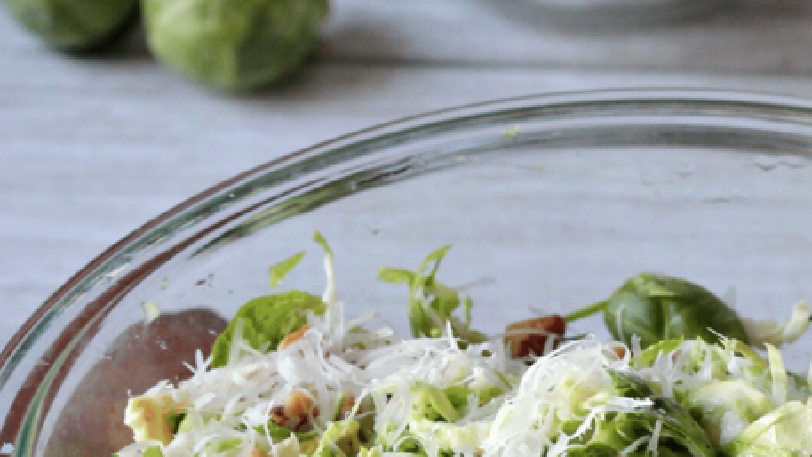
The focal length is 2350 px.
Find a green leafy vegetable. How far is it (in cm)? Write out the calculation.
Location: (668, 312)
Edge pixels: (606, 304), (741, 320)
Span in pixels = √((741 − 606)² + (320 − 304)²) = 136 px
True span ≈ 2.7 cm
Depth = focal length × true span ÷ span in pixels = 2350 × 2.7 ÷ 136 = 46.7 cm
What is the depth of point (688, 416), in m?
0.415
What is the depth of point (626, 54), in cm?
65.9
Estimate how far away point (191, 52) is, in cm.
63.2
